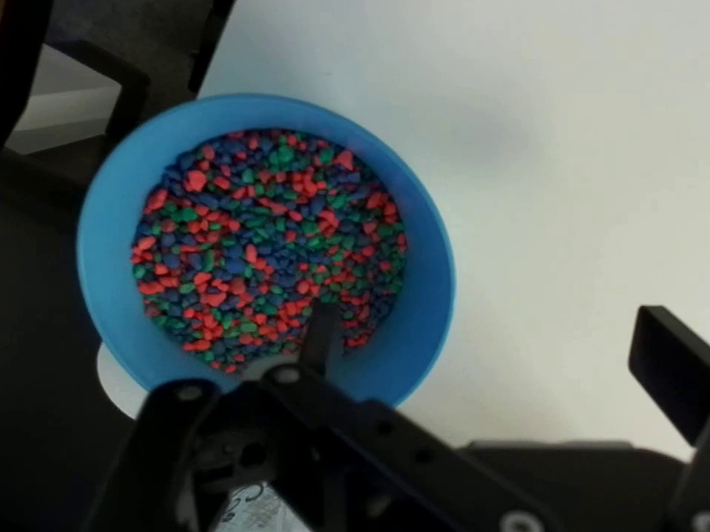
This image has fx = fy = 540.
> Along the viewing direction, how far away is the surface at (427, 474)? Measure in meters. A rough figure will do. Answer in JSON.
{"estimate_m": 0.08}
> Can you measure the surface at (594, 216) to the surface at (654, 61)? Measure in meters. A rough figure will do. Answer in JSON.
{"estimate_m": 0.08}
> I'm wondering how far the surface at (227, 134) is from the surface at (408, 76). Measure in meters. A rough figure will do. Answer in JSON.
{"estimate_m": 0.09}
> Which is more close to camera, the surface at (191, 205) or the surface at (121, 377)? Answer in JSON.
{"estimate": "surface at (191, 205)"}
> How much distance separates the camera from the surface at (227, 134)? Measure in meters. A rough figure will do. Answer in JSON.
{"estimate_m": 0.27}
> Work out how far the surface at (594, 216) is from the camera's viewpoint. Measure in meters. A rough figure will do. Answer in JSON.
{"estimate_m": 0.28}
